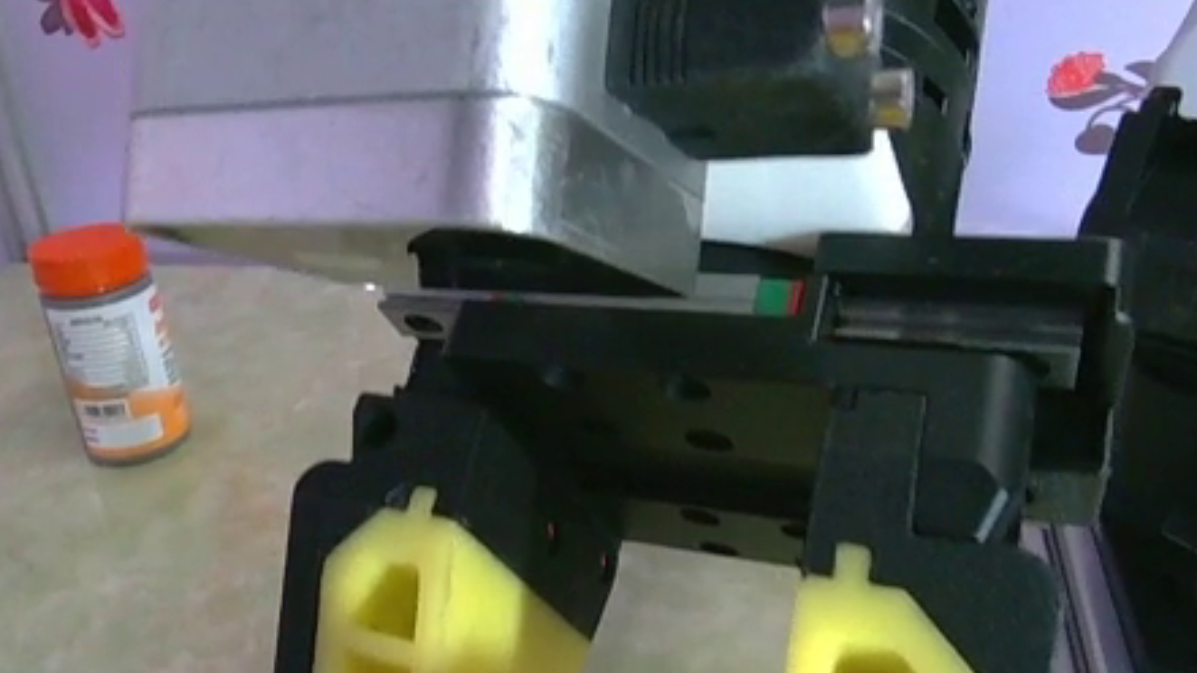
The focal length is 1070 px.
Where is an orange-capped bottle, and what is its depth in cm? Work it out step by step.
Location: (93, 267)
Opposite edges: (80, 228), (146, 460)
Apparent size = sqrt((146 - 80)^2 + (460 - 228)^2) = 241 px
True size: about 11.5 cm
Depth = focal length * true size / apparent size = 1070 * 11.5 / 241 = 51.1 cm
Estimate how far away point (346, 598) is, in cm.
14.2
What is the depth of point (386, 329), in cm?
64.7
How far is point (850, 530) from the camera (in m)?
0.12
